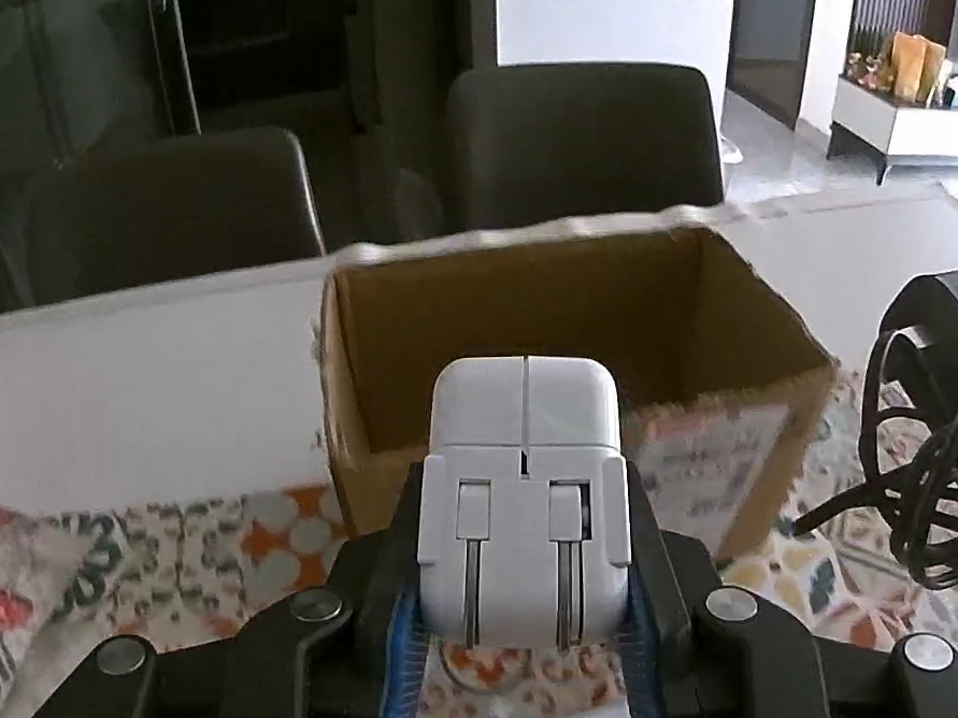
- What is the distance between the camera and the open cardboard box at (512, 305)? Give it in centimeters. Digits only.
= 41.1
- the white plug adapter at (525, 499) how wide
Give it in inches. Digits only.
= 1.2
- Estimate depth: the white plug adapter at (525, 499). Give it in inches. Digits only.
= 3.6
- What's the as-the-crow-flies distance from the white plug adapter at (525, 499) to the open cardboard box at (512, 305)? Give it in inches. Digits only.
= 12.6
